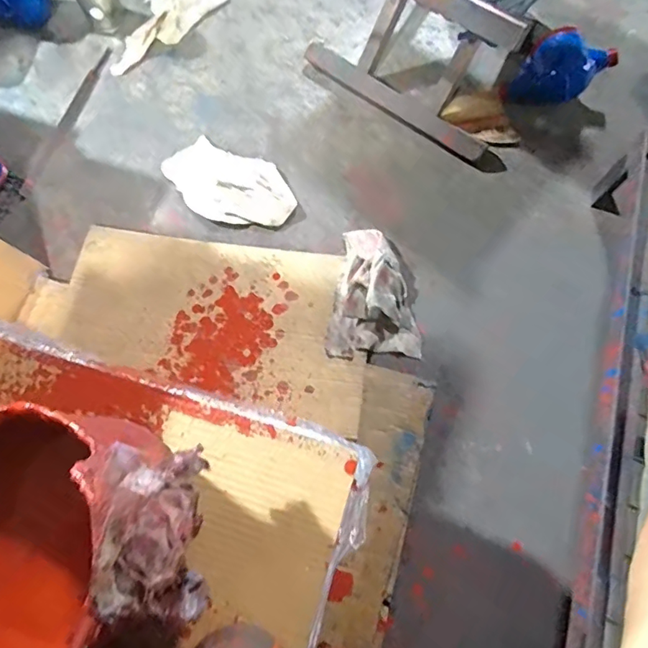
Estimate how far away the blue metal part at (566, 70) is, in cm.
75.1
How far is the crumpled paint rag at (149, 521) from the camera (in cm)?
30.5
